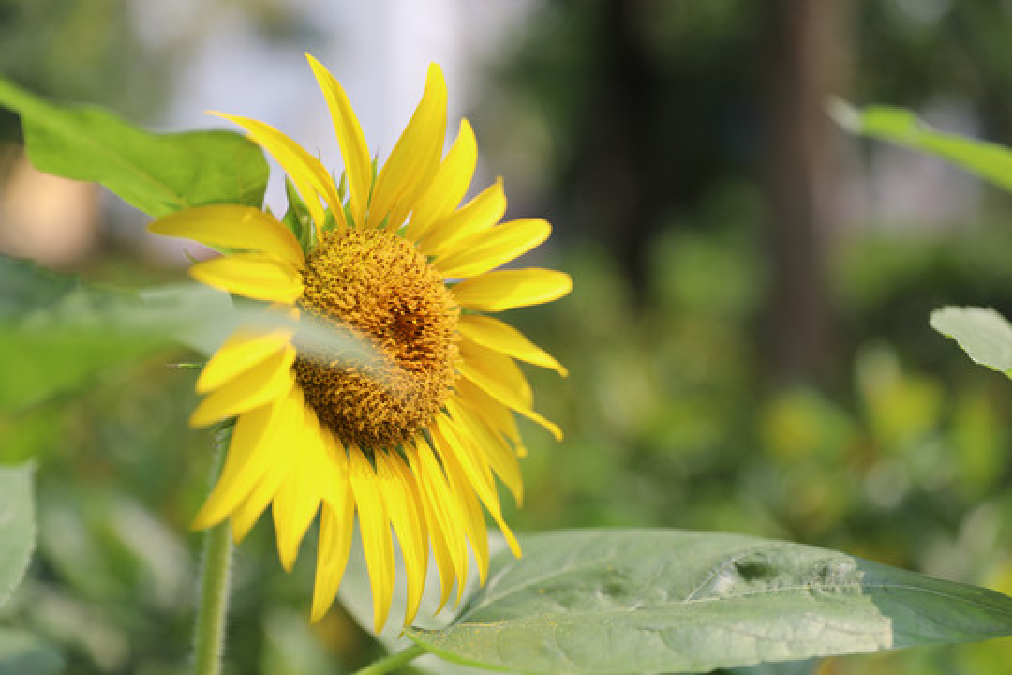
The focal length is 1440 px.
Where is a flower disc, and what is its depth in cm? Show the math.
Pixel: (392, 330)
Edge pixels: (370, 231), (386, 447)
Apparent size = √((386 − 370)² + (447 − 231)²) = 217 px
True size ≈ 6.3 cm
Distance = focal length × true size / apparent size = 1440 × 6.3 / 217 = 41.8 cm
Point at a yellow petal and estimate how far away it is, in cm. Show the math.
Pixel: (373, 535)
Edge pixels: (360, 450), (381, 629)
Apparent size = √((381 − 360)² + (629 − 450)²) = 180 px
True size ≈ 4.9 cm
Distance = focal length × true size / apparent size = 1440 × 4.9 / 180 = 39.2 cm
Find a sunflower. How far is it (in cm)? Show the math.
Pixel: (381, 394)
Edge pixels: (325, 68), (375, 625)
Apparent size = √((375 − 325)² + (625 − 68)²) = 559 px
True size ≈ 16.1 cm
Distance = focal length × true size / apparent size = 1440 × 16.1 / 559 = 41.5 cm
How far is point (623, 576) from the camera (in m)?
0.417
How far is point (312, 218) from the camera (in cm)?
42.0
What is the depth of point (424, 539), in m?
0.406
